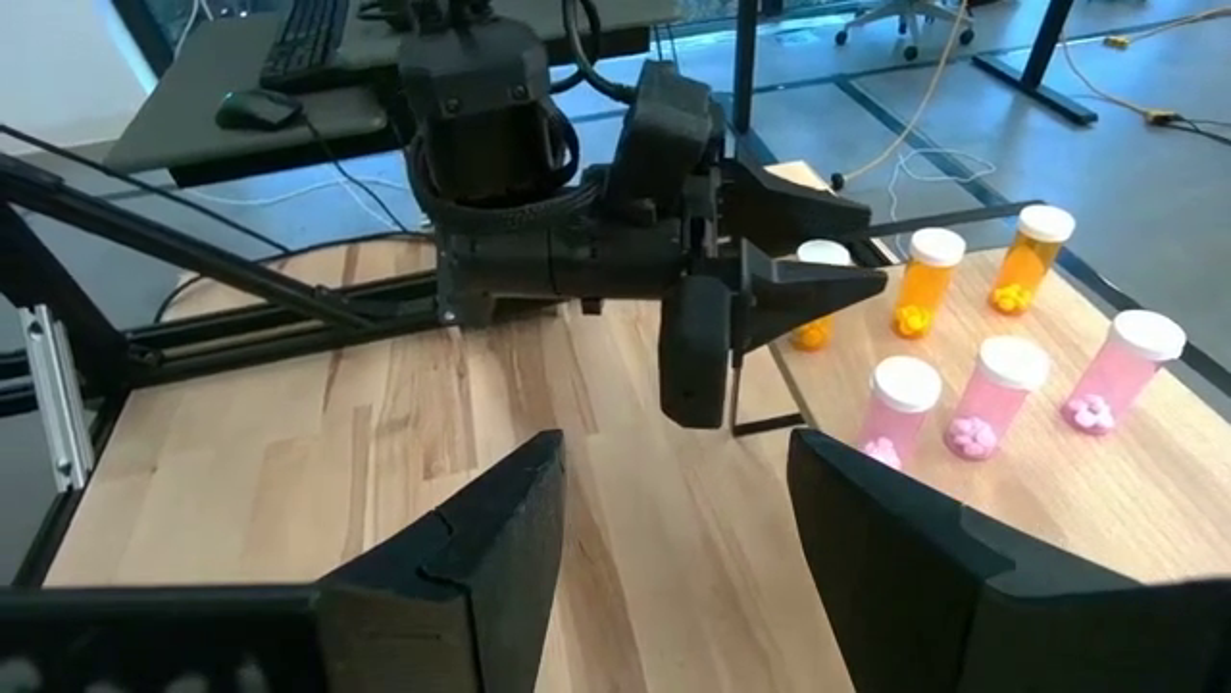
in camera coordinates (x right, y up, z backward), what is the position of the orange medicine bottle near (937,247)? use centimetres.
Answer: 16.3, 5.2, -32.7
